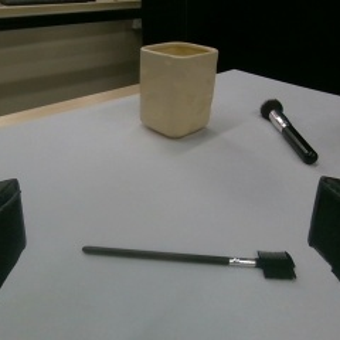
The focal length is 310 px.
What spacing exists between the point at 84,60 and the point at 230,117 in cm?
132.4

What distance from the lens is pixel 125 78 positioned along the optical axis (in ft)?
5.989

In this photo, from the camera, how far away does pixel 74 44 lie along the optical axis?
1.509m

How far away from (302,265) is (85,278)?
164 mm

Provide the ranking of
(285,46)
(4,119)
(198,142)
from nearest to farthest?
1. (198,142)
2. (4,119)
3. (285,46)

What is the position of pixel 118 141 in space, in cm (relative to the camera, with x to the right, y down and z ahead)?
(-6.9, -3.8, 39.9)

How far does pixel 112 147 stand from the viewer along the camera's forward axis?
1.249 feet

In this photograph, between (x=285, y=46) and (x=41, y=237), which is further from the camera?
(x=285, y=46)

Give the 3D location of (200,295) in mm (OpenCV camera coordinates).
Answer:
(20, 86, 214)

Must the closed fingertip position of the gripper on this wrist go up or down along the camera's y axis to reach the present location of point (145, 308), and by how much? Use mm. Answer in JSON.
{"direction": "down", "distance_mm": 85}

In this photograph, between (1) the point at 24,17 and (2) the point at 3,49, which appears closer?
(1) the point at 24,17

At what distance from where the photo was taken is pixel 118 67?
5.755 feet

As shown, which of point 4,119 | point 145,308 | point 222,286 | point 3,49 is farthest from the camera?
point 3,49

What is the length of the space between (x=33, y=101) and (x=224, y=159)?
1391 mm

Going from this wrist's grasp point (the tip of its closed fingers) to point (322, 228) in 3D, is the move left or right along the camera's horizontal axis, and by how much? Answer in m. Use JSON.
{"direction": "right", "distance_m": 0.045}

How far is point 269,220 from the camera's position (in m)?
0.289

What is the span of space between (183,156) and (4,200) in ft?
1.002

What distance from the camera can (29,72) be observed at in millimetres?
1414

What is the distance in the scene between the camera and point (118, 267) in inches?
8.94

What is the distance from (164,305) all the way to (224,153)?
0.736ft

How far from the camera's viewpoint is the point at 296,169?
369mm

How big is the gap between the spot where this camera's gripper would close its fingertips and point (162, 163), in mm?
246

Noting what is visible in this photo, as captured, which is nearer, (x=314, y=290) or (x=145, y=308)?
(x=145, y=308)

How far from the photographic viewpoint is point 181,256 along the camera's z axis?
23.9 cm

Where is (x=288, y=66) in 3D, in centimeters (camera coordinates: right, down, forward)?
(35.3, -31.5, 96.8)

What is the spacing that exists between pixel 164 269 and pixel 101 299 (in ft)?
0.170

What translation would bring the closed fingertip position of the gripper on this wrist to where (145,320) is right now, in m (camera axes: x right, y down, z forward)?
(-0.014, 0.090, 0.081)
